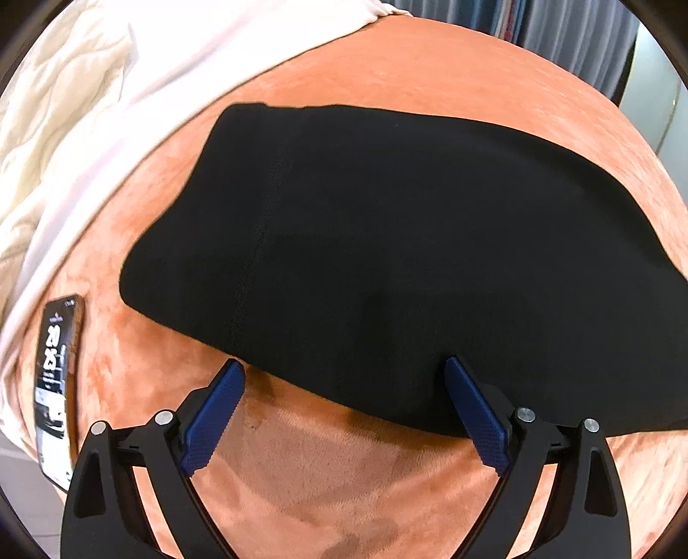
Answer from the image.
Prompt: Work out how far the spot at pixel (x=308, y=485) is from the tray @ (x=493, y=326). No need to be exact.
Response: no tray visible

